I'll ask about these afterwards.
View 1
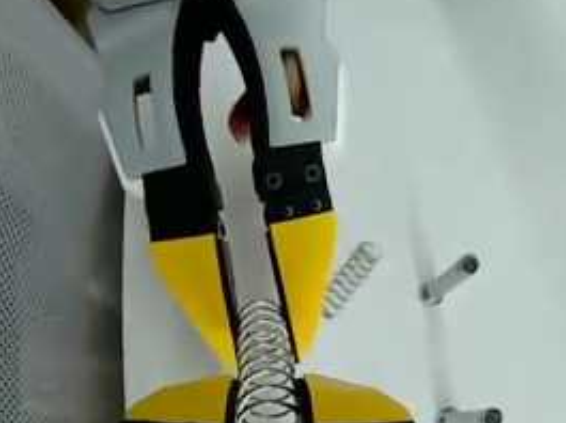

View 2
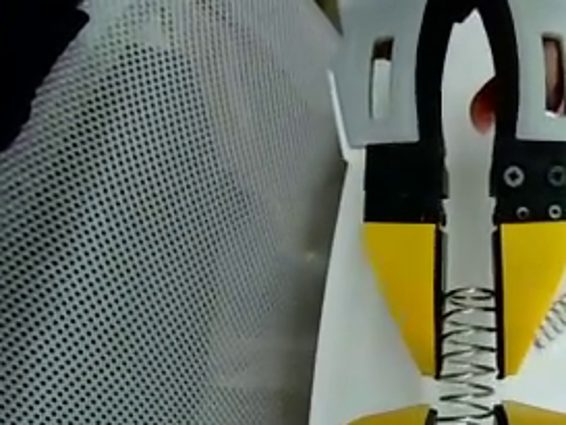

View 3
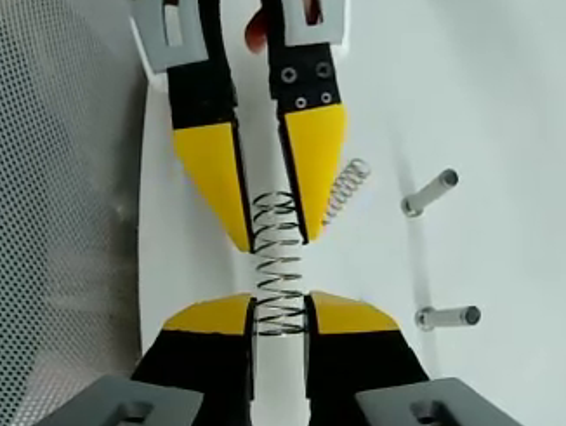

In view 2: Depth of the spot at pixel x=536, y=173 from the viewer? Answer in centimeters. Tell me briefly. Approximately 10.6 centimetres.
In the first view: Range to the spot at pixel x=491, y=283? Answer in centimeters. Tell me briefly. That's 28.2 centimetres.
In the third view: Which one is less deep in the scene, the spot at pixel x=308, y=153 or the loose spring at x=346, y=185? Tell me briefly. That would be the spot at pixel x=308, y=153.
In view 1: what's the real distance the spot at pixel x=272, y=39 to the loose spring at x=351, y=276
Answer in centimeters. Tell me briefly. 18.0 centimetres or so.
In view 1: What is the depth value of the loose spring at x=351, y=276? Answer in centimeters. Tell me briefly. The loose spring at x=351, y=276 sits about 27.8 centimetres away.
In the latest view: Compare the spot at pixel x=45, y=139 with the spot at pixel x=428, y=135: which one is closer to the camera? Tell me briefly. The spot at pixel x=45, y=139 is the nearer one.
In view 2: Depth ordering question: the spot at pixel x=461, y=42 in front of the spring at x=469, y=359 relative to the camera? No
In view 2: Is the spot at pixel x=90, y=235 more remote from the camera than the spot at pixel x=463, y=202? No
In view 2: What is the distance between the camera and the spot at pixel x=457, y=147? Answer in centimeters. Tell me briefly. Looks like 27.0 centimetres.
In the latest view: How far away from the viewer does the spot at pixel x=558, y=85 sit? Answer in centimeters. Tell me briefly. The spot at pixel x=558, y=85 sits about 32.0 centimetres away.
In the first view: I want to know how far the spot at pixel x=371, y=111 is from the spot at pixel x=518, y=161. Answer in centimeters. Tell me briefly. It's about 12.8 centimetres.
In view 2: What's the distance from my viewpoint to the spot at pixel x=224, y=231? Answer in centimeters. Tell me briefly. It's about 25.7 centimetres away.
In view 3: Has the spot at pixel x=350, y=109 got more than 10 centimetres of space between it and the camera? Yes
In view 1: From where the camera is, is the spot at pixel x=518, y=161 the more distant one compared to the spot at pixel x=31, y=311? Yes
